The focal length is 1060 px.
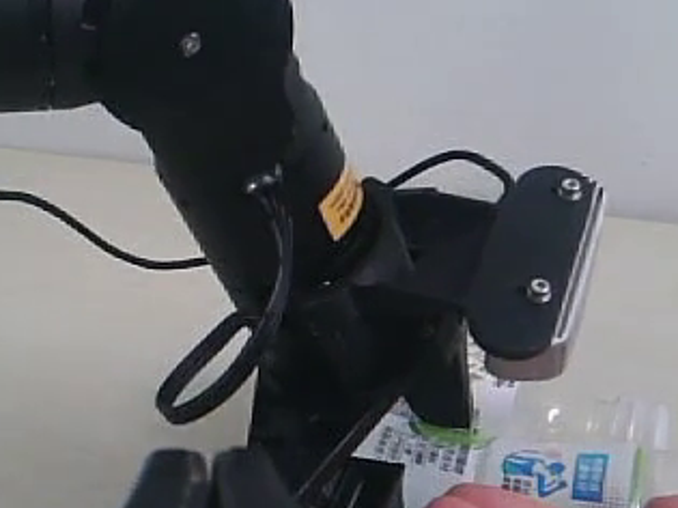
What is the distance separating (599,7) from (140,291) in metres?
0.34

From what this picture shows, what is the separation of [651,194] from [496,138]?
0.342 feet

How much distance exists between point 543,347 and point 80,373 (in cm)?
36.0

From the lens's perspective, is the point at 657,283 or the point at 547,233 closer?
the point at 547,233

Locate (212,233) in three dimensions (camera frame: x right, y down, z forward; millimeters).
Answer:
(-41, -7, 343)

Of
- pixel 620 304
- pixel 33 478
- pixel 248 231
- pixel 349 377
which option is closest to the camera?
pixel 248 231

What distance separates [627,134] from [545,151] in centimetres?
5.3

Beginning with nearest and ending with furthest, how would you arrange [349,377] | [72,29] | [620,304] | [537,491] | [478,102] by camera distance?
[72,29], [349,377], [537,491], [620,304], [478,102]

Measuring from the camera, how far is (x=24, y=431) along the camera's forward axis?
0.57m

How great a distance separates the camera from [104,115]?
2.827ft

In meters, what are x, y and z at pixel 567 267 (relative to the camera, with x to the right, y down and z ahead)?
(0.070, 0.004, 0.340)

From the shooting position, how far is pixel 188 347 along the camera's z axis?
63.2cm

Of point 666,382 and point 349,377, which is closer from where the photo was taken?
point 349,377

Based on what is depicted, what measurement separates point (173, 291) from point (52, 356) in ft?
0.31

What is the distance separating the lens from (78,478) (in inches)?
21.09

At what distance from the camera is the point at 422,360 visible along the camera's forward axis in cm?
38.4

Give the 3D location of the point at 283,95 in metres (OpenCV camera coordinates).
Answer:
(-0.016, -0.047, 0.311)

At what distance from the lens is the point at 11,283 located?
71.3 centimetres

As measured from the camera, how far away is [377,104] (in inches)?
29.95

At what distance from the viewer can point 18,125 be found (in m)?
0.91

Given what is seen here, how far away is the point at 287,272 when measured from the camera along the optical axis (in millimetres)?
338

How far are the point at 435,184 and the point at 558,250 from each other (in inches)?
17.27
